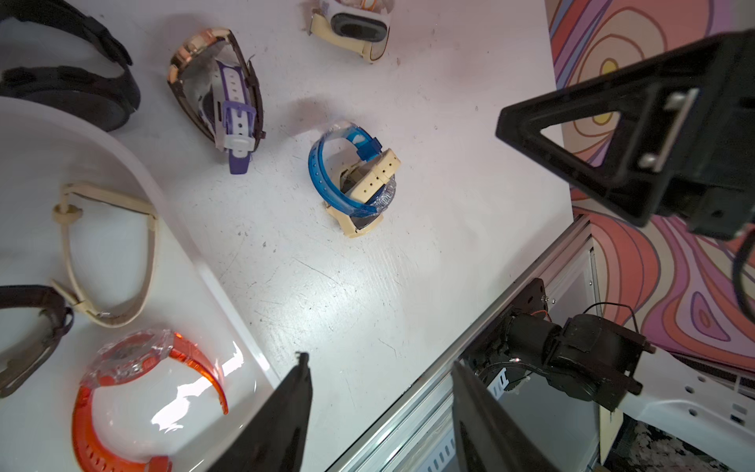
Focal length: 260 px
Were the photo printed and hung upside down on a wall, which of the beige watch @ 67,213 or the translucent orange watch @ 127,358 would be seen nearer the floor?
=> the beige watch
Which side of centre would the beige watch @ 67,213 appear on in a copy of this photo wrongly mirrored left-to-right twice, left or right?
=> left
